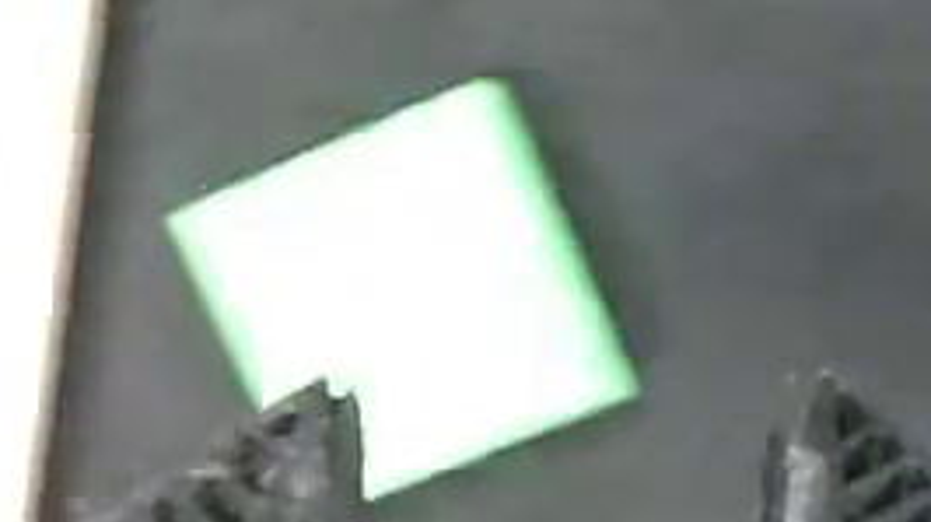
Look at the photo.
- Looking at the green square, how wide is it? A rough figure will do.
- Around 0.04 metres.
